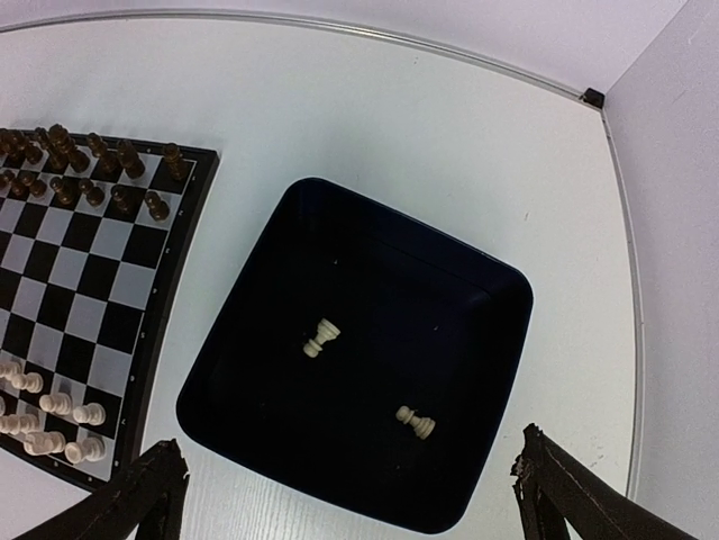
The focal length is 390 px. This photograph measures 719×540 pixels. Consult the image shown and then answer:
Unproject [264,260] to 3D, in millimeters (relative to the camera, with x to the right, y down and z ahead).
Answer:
(-62, -7, 272)

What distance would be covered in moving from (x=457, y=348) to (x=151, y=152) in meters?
0.298

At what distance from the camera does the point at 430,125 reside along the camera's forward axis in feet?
1.159

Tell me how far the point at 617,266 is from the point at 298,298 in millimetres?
318

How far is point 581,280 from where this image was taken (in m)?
0.321

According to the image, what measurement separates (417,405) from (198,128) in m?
0.300

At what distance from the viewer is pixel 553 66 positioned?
42.1 centimetres

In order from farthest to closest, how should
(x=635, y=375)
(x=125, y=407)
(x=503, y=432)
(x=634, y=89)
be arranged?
(x=634, y=89) → (x=635, y=375) → (x=503, y=432) → (x=125, y=407)

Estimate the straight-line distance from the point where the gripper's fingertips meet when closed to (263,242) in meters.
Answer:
0.173

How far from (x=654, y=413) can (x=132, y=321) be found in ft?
1.544

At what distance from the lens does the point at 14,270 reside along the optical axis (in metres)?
0.239

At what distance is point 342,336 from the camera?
0.276 m

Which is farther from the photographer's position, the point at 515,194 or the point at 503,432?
the point at 515,194

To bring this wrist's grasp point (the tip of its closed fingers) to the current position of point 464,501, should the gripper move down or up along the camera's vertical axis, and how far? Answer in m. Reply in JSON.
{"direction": "down", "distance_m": 0.084}

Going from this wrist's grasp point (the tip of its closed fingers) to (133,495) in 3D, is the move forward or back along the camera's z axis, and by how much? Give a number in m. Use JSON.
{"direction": "back", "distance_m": 0.026}

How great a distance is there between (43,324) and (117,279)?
0.249ft

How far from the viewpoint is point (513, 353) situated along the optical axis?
23.1 centimetres

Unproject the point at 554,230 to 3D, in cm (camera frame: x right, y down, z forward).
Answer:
(19.4, -3.8, 33.4)

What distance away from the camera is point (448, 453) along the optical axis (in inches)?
9.41

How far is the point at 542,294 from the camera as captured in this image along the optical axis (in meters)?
0.311

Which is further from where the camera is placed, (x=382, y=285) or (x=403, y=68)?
(x=403, y=68)

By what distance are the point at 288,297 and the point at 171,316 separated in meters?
0.090

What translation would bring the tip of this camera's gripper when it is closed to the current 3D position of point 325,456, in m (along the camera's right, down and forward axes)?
(-0.017, 0.076, 0.152)

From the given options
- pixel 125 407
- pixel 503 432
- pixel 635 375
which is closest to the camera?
pixel 125 407

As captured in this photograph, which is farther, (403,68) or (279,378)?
(403,68)

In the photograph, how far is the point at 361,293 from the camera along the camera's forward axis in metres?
0.288

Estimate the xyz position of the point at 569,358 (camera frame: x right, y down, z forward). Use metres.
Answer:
(0.189, 0.077, 0.294)
